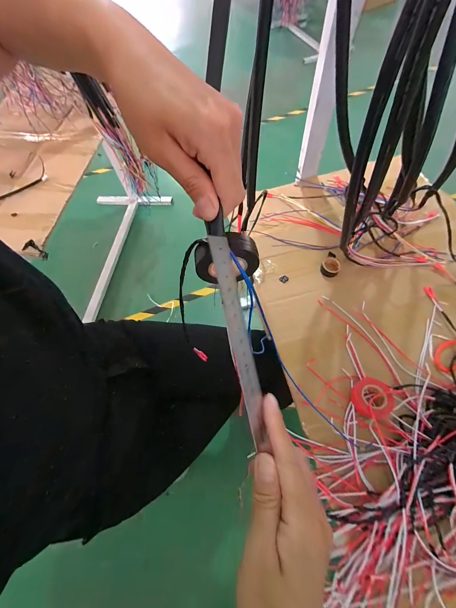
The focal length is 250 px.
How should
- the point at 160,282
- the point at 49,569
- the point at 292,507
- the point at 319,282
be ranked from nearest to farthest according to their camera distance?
the point at 292,507 → the point at 319,282 → the point at 49,569 → the point at 160,282

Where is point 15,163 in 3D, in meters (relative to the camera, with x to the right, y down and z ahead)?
(-0.672, -0.445, 0.785)

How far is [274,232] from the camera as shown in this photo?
561 mm

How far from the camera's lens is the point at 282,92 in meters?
1.800

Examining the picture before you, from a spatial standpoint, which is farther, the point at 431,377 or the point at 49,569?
the point at 49,569

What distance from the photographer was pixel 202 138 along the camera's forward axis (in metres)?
0.157

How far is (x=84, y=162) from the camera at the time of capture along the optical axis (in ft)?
2.539

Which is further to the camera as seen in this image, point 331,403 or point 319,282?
point 319,282

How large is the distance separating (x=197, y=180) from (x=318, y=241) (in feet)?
1.403

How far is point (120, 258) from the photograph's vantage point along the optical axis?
1347 mm

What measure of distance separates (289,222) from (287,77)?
199.8cm

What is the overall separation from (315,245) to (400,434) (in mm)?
368

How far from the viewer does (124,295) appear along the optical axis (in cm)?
122.2

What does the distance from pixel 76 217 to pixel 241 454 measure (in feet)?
5.094

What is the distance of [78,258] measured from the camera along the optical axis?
1.352 metres

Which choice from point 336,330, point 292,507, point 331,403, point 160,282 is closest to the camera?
point 292,507

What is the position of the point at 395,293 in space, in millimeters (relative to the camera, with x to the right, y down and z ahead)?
(321, -21, 476)

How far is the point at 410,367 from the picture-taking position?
42.0 centimetres

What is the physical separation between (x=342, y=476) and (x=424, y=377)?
21.2cm

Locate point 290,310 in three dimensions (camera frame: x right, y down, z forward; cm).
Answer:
(11.9, 1.2, 47.2)

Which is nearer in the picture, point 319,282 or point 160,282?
point 319,282

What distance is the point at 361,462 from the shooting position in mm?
359

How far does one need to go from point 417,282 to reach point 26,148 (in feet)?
3.908
